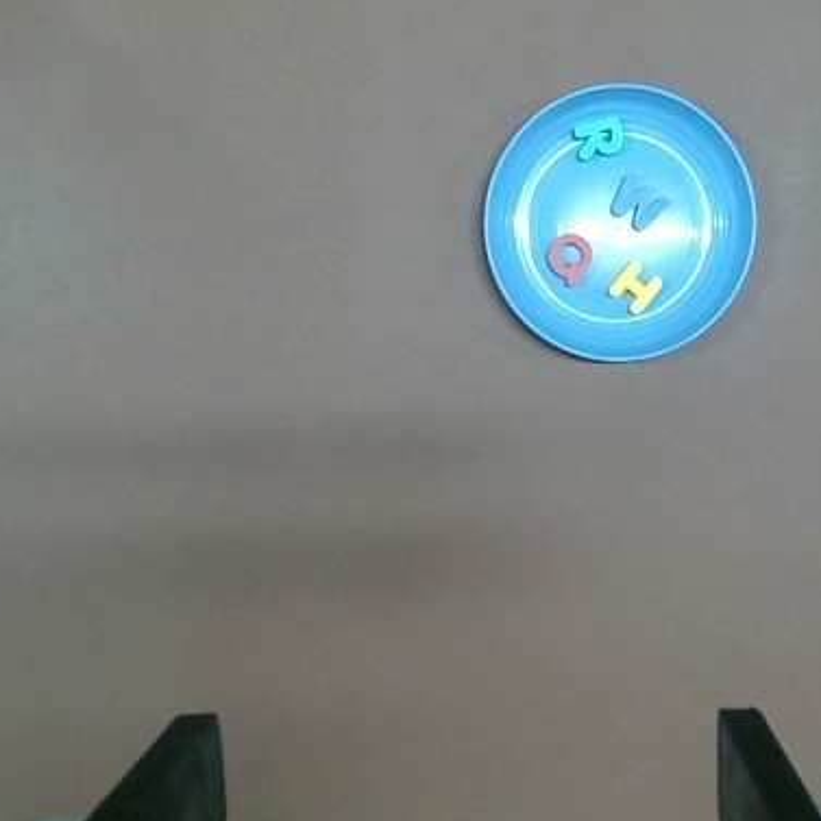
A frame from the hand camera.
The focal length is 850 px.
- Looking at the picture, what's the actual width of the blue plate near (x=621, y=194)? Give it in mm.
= 196
